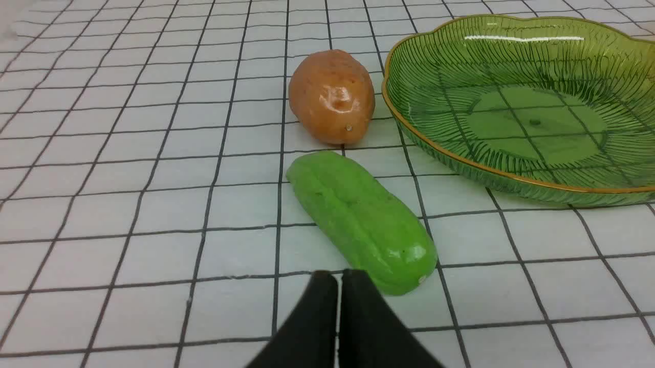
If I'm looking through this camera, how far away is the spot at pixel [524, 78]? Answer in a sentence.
It's about 41.6 cm away.
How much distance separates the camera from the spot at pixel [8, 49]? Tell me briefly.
49.2 cm.
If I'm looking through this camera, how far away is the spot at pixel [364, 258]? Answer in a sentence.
It's 23.2 cm away.
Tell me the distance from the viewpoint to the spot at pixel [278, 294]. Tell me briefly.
Maybe 25.4 cm.
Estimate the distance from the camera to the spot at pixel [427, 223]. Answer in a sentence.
It's roughly 29.1 cm from the lens.
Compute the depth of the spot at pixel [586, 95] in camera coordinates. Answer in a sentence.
I'd estimate 39.7 cm.
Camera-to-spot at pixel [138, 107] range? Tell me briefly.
Roughly 40.1 cm.
